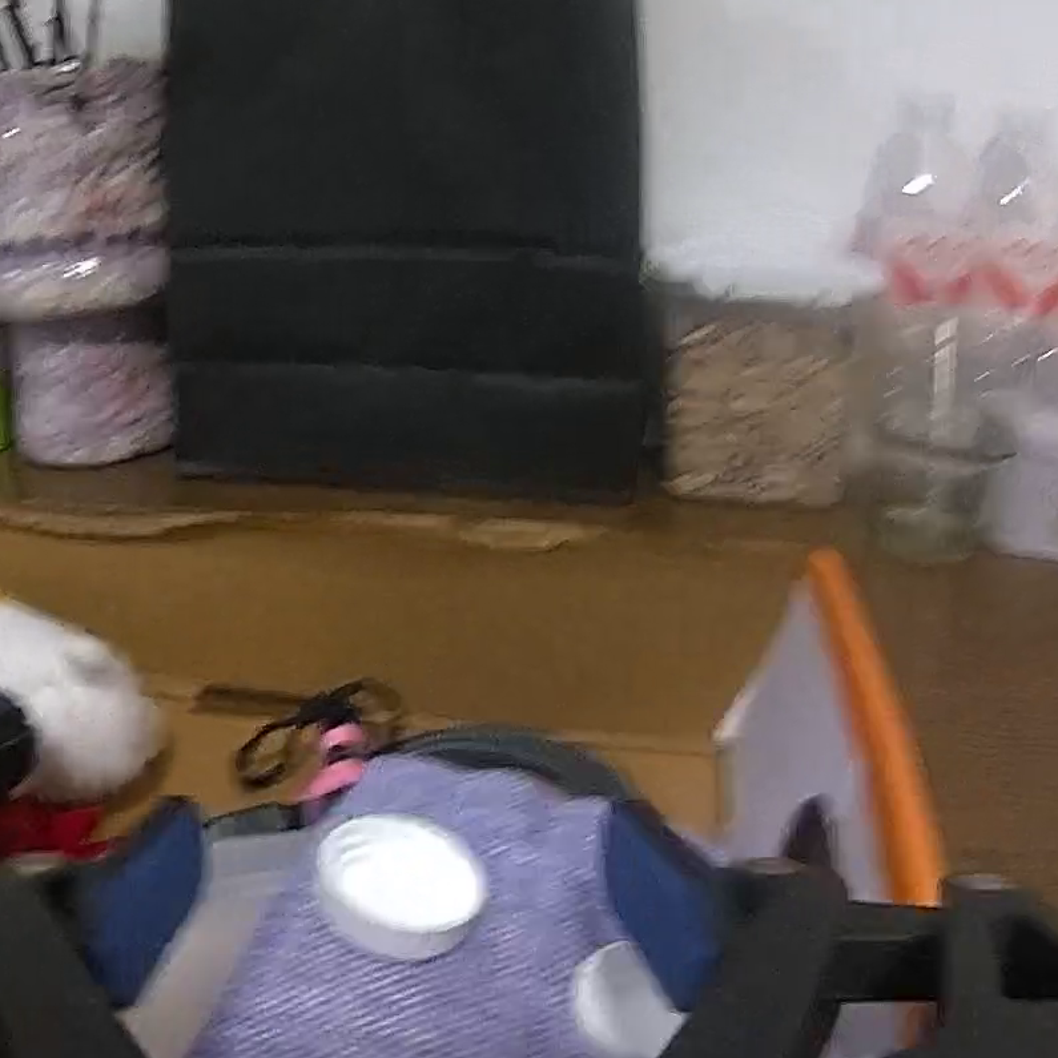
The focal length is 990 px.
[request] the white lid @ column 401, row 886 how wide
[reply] About 0.031 m.
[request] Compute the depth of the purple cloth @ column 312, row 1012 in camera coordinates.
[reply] About 0.155 m.
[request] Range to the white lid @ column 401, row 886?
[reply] It's roughly 0.175 m from the lens.
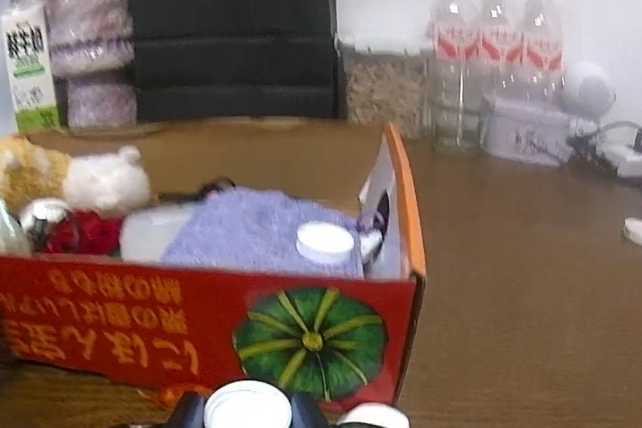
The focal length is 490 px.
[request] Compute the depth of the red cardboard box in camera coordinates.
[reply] About 0.200 m.
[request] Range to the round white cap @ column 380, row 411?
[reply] It's roughly 0.196 m from the lens.
